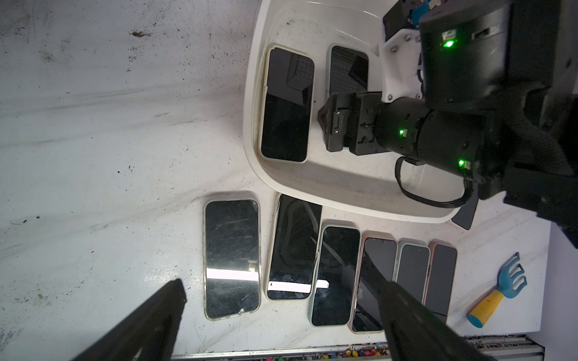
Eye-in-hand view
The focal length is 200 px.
How much lateral travel brings the tool tip in line with the phone near <296, 235>? (in meters) right: 0.017
How far in front of the tool tip does the phone near <296, 235> sit along the tool axis, ignoring sideways offset? (in meters) 0.172
